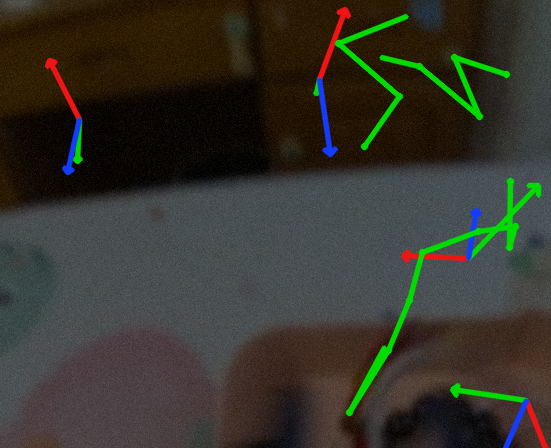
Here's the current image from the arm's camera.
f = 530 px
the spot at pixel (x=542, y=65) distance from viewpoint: 55.1 cm
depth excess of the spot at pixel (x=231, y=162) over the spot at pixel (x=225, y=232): 82.1 cm
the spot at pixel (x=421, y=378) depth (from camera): 26.1 cm
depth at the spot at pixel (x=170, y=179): 131.1 cm
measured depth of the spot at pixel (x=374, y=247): 34.5 cm
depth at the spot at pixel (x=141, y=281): 34.8 cm
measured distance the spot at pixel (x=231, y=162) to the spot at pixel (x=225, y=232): 83.6 cm
